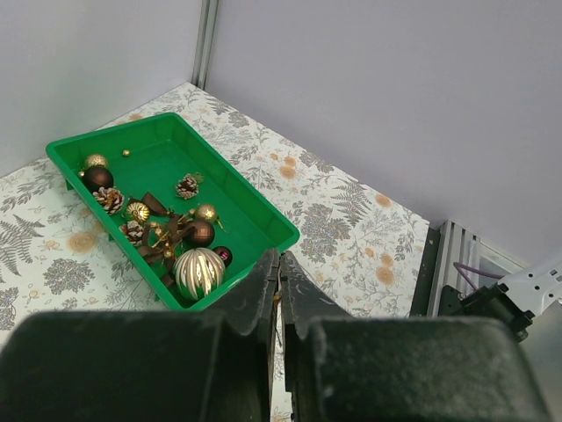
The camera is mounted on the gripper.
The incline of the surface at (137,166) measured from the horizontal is 0°.
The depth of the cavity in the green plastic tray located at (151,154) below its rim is 58 millimetres.
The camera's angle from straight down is 45°.
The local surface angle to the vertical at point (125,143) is 12°.
